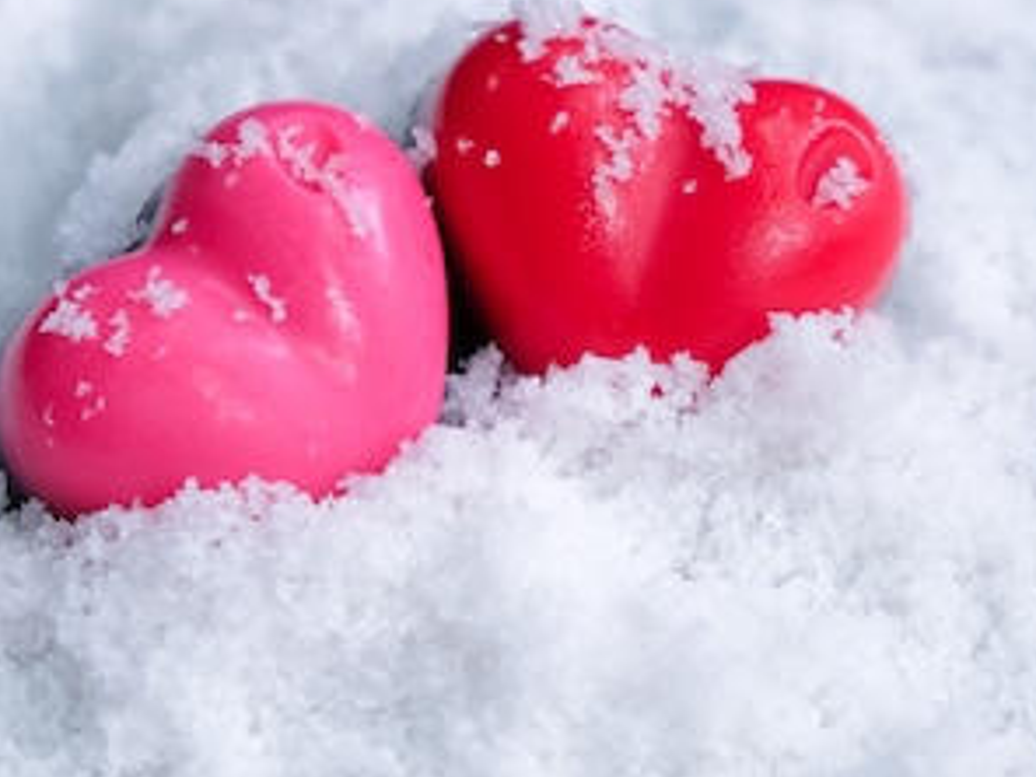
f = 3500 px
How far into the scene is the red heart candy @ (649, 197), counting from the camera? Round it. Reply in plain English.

Close to 21 cm.

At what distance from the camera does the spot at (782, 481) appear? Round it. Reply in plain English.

20 cm, roughly.

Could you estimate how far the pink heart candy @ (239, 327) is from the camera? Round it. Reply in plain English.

Its depth is about 20 cm.

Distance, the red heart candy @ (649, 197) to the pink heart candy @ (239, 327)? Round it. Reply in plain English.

Straight line: 3 cm.

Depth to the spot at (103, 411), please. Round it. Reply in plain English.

Around 20 cm.

